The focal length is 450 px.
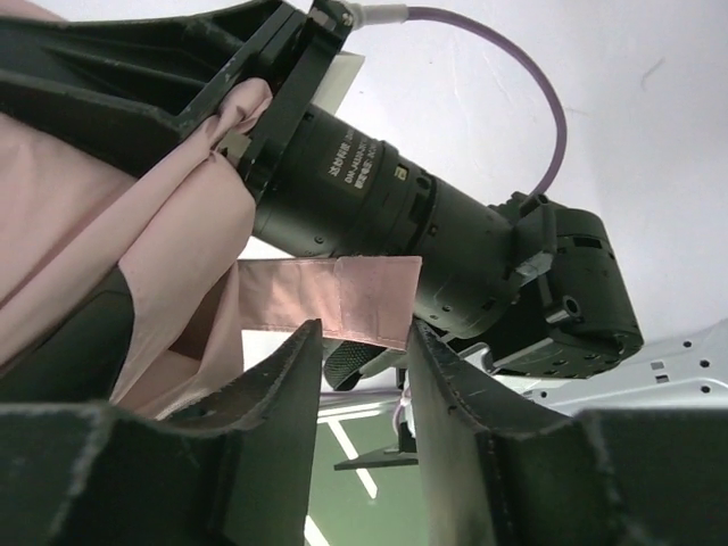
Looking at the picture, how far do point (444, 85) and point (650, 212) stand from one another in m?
0.323

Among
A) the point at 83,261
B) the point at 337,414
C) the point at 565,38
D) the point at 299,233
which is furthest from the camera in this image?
the point at 337,414

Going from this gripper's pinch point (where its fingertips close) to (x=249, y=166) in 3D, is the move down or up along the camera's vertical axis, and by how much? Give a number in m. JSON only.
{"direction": "up", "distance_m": 0.046}

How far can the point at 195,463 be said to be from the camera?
0.047 m

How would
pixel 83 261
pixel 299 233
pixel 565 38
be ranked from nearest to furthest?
pixel 83 261 → pixel 299 233 → pixel 565 38

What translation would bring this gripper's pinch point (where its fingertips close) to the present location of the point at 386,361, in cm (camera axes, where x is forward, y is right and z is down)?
(8.0, 1.0, 2.7)

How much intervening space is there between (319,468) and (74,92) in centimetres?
110.3

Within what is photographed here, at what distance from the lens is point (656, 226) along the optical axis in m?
0.599

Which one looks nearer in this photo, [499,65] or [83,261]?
[83,261]

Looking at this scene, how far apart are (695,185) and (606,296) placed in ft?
1.640

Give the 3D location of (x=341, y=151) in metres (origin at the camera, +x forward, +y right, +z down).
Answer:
(0.157, -0.010, -0.044)

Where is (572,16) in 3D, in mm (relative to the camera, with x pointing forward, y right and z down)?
(500, 232, -295)

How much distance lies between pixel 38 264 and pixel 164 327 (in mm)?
28

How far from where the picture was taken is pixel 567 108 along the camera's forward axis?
1.803ft

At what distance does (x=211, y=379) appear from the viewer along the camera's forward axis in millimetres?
123

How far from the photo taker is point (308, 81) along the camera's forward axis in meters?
0.148

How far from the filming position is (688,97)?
515 millimetres

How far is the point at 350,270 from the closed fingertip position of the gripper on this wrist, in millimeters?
19

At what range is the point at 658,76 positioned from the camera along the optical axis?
1.677 ft

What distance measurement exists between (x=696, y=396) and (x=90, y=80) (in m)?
0.415

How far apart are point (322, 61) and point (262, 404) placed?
0.416 feet

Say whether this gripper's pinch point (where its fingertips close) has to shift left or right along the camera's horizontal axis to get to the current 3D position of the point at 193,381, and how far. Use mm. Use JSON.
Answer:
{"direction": "left", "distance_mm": 46}

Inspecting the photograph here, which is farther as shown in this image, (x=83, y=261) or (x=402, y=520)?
(x=402, y=520)

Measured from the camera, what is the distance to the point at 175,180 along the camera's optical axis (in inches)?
4.24

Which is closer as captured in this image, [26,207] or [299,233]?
[26,207]

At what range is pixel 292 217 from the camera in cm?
15.6

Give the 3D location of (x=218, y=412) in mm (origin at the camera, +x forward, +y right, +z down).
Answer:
(73, -25, 23)
